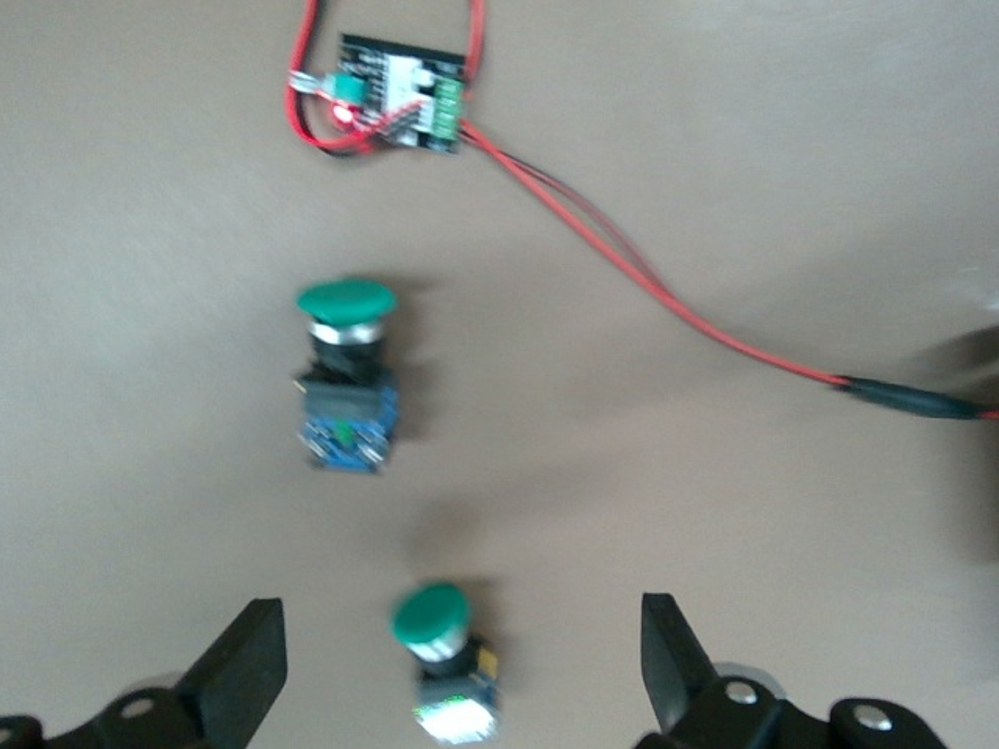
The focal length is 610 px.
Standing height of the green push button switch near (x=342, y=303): 1.1 in
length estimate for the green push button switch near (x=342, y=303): 1.5 in
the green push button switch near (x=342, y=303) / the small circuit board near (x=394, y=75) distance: 3.5 in
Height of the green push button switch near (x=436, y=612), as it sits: 1.3 in
